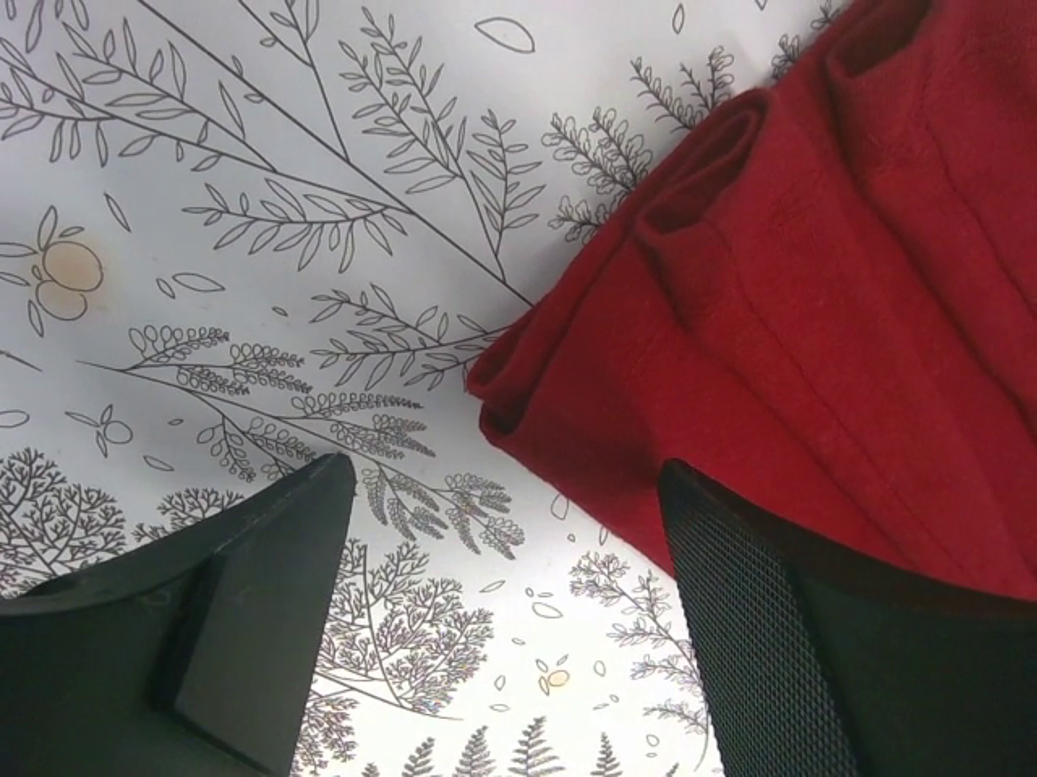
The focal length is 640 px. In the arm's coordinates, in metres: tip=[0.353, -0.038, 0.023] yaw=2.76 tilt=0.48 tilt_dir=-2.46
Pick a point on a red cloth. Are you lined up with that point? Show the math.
Red cloth: at (798, 316)
Where the gripper would land: (490, 449)
Error right in the image ≈ 0.068 m
Error up in the image ≈ 0.035 m
Image right, in the arm's axes = (cos(yaw), sin(yaw)) = (cos(2.76), sin(2.76)) = (-0.928, 0.372)
Image up, in the arm's axes = (-sin(yaw), cos(yaw)) = (-0.372, -0.928)
Move = error right × image right + error up × image up = 0.068 × (-0.928, 0.372) + 0.035 × (-0.372, -0.928) = (-0.076, -0.007) m
New position = tip + move = (0.353, -0.038) + (-0.076, -0.007) = (0.277, -0.045) m
Length of the move = √((-0.076)² + (-0.007)²) = 0.076 m
Lined up (within 0.02 m)? 0.076 ≥ 0.02, so no
